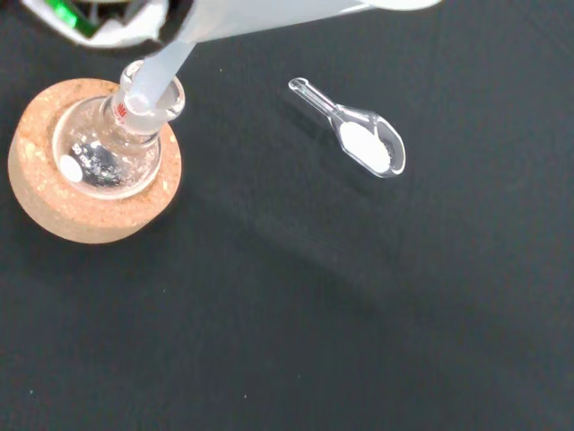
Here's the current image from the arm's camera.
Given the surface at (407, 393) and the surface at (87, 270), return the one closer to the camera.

The nearer one is the surface at (87, 270).

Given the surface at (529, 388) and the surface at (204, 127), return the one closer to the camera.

The nearer one is the surface at (204, 127).

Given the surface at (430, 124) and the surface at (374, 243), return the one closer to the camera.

The nearer one is the surface at (374, 243).

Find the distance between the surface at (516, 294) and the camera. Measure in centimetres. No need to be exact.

47 cm or so.

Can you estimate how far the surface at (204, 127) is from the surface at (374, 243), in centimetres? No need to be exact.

~15 cm

